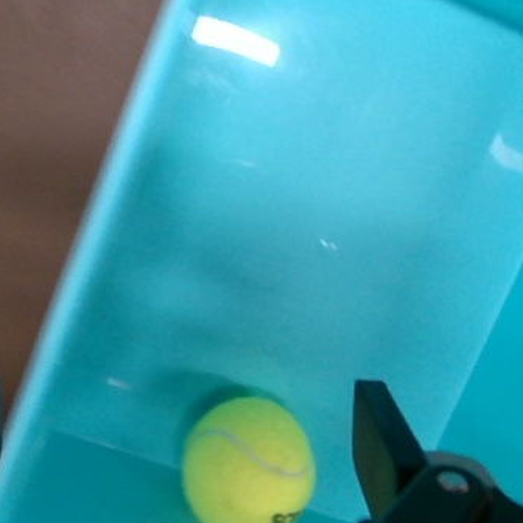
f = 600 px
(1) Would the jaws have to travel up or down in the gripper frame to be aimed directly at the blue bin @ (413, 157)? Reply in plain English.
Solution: In gripper coordinates, pointing straight at the blue bin @ (413, 157) requires the gripper to move up.
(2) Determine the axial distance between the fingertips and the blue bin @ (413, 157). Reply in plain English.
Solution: The approach-axis offset between the TCP and the blue bin @ (413, 157) is 0.166 m.
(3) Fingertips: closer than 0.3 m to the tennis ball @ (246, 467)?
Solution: yes
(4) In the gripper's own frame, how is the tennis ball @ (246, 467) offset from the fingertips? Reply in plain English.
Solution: Using the gripper's own axes, the move from the fingertips to the tennis ball @ (246, 467) is 0.024 m right, 0.094 m down and 0.112 m forward.
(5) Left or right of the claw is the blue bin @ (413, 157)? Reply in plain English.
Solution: From the hand's current position, the blue bin @ (413, 157) is to the right.
